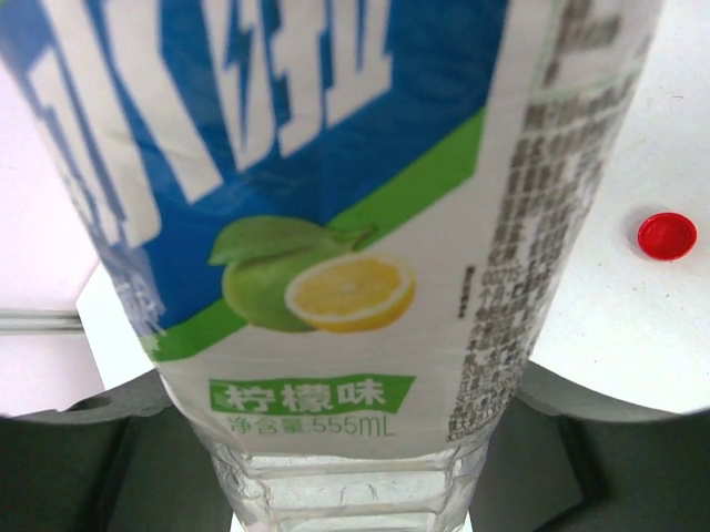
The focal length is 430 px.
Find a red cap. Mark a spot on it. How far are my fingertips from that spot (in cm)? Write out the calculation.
Where the fingertips would meet: pixel (353, 321), depth ~ 14.9 cm
Red cap: pixel (667, 233), depth ~ 29.2 cm
Ahead = object depth - fingertip depth = 29.2 - 14.9 = 14.3 cm
Right of the fingertips ~ 21.2 cm
Down from the fingertips ~ -4.2 cm
Straight-line distance = sqrt(ahead**2 + right**2 + down**2) = sqrt(14.3**2 + 21.2**2 + (-4.2)**2) = 25.9 cm
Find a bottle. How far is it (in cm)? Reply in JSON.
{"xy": [331, 196], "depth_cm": 4.9}
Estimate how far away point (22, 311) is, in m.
0.705
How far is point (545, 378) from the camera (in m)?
0.089
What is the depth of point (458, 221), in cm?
5.1
